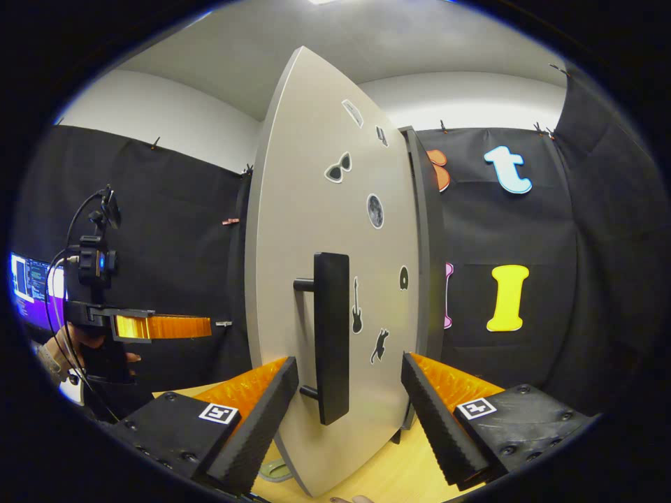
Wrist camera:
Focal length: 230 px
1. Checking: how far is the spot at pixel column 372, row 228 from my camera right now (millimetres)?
Around 237 mm.
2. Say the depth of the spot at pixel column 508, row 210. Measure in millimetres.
Roughly 660 mm from the viewpoint.
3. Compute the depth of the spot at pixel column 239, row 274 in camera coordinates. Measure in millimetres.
Approximately 1153 mm.
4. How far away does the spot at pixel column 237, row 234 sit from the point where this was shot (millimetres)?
About 1202 mm.
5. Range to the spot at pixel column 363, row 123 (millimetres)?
The depth is 262 mm.
